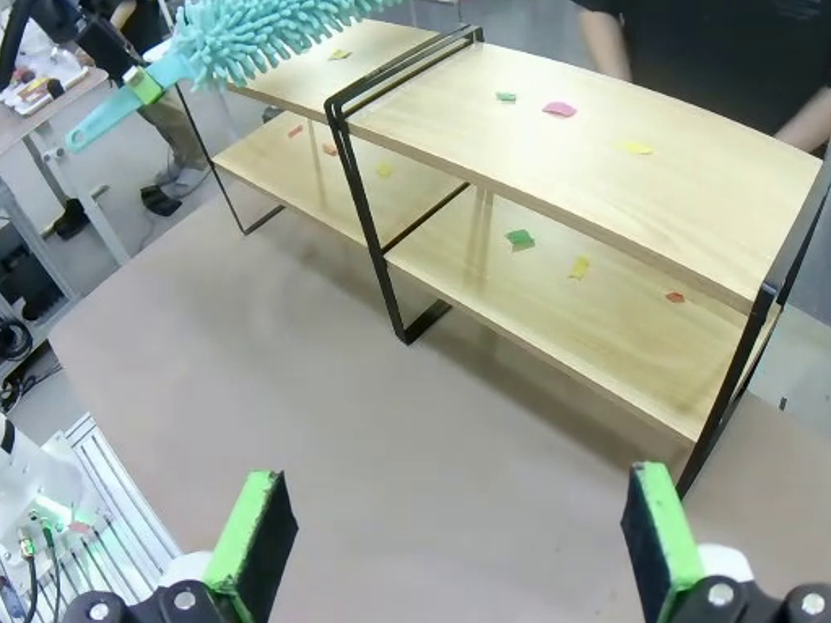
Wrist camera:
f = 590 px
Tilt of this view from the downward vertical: 42 deg
